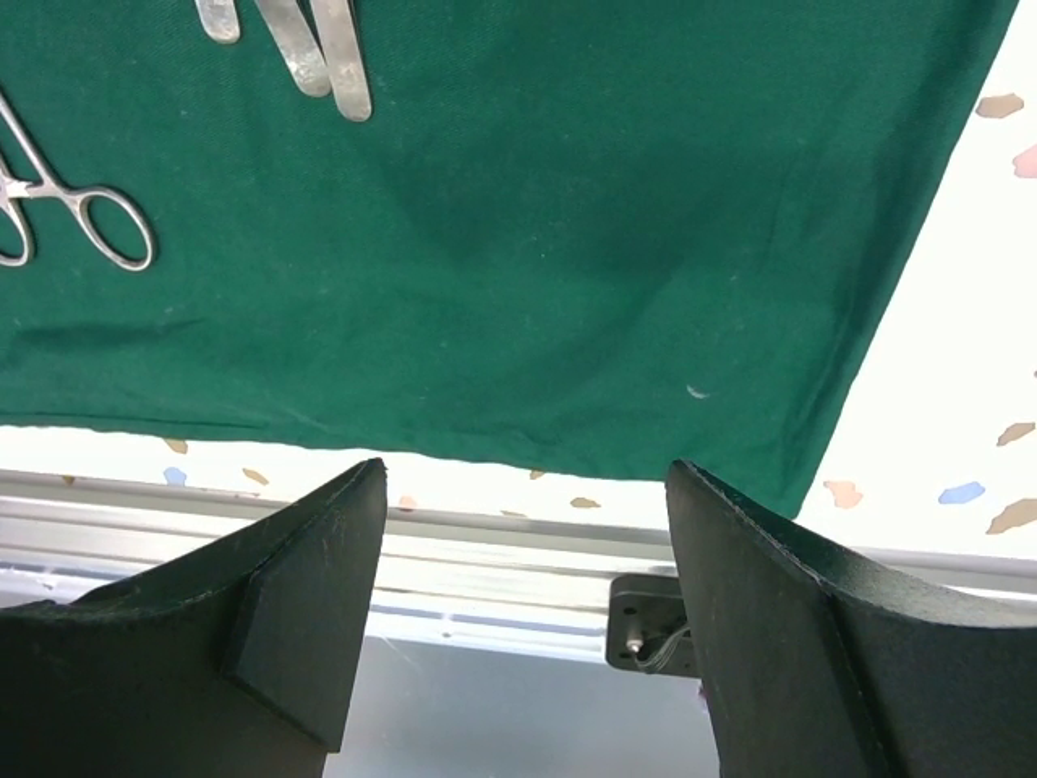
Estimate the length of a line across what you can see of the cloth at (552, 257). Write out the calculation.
Physical size ≈ 27.7 cm
Endpoints: (38, 257), (906, 257)
Size in the image = 906 - 38 = 868 px
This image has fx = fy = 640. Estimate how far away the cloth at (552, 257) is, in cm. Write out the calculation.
Distance from the camera = focal length · physical size / size in the image = 640 · 27.7 / 868 = 20.4 cm
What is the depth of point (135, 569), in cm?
35.5
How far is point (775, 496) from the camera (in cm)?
23.1
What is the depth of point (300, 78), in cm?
17.0
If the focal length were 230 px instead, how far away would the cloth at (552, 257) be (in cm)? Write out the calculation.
Distance from the camera = focal length · physical size / size in the image = 230 · 27.7 / 868 = 7.3 cm
